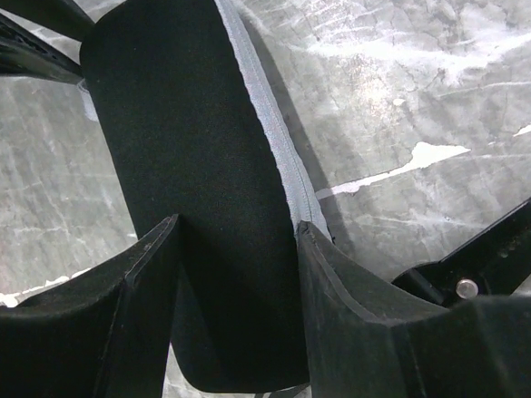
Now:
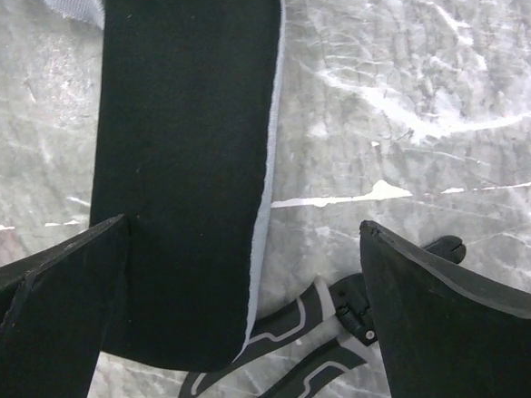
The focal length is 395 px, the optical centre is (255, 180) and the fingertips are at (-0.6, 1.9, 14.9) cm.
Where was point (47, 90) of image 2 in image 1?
[100, 147]
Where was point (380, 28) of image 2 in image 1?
out of view
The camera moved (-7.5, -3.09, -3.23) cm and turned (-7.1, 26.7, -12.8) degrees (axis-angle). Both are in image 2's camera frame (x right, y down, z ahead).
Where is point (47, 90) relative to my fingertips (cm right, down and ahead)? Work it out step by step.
Same point in image 1: (100, 147)
Lens distortion: small
With the camera's turn undone = (100, 147) rotated by (7.1, -26.7, 12.8) degrees = (-169, -2)
Parallax in x = -169 − 47 = -216 px
Pixels from centre = -169 − 255 = -424 px
Depth = (focal length × move right − pixels from centre × move ahead) ÷ parallax = (395 × (-7.5) − (-424) × (-3.23)) ÷ (-216) = (-2962.5 − 1369.52) ÷ (-216) = -4332.02 ÷ (-216) = 20.1 cm
Right of the camera = (x − centre x) × depth ÷ focal length = (47 − 255) × 20.1 ÷ 395 = -10.6 cm
Down from the camera = (y − centre y) × depth ÷ focal length = (90 − 180) × 20.1 ÷ 395 = -4.6 cm
Offset = (right, down, depth) − fingertips = (-10.6, -4.6, 20.1) − (-0.6, 1.9, 14.9) = (-10.0, -6.5, 5.2) cm
Would the fingertips close on that exact spot? no
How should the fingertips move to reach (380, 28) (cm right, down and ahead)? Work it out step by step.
Same point in image 1: out of view, so can't triangulate
Depth ≈ 20.3 cm
Right of the camera = (x − centre x) × depth ÷ focal length = (380 − 255) × 20.3 ÷ 395 = 6.4 cm
Down from the camera = (y − centre y) × depth ÷ focal length = (28 − 180) × 20.3 ÷ 395 = -7.8 cm
Offset = (right, down, depth) − fingertips = (6.4, -7.8, 20.3) − (-0.6, 1.9, 14.9) = (7.0, -9.7, 5.4) cm
Would the fingertips close on that exact spot? no
